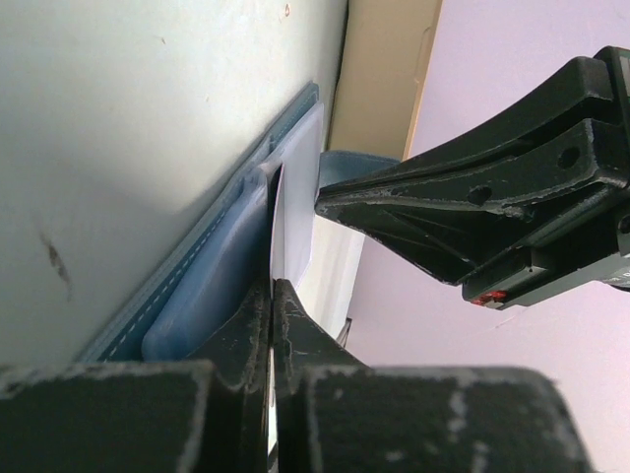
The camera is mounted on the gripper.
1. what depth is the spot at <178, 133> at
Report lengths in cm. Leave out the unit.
9.6
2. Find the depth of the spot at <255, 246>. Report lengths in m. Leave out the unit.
0.138
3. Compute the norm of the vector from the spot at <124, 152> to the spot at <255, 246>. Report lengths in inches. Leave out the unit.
2.6
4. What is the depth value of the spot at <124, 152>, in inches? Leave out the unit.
3.1
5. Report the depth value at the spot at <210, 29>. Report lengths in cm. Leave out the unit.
9.9
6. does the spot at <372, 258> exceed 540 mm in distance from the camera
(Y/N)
Y
